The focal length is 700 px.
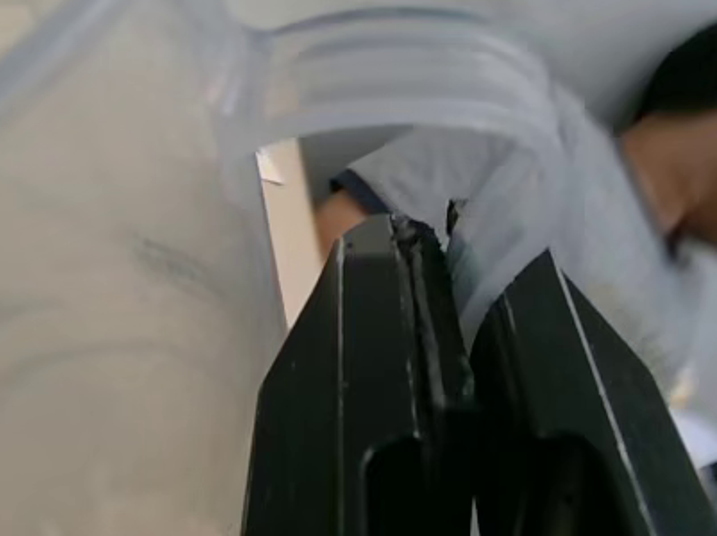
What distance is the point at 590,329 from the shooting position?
6.4 cm

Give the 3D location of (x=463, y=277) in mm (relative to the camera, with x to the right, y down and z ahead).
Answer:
(10, 1, 69)

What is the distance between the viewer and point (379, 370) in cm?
6.1

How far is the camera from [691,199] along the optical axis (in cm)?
84.9

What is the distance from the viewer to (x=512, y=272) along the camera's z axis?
67mm

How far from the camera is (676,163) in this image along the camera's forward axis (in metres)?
0.835

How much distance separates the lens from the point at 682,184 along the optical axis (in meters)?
0.843

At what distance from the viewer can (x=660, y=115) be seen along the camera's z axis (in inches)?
33.13

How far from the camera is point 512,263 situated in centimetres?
6.8

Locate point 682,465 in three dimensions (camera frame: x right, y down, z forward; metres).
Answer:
(0.028, 0.017, 0.060)

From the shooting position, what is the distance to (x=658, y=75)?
0.849 metres
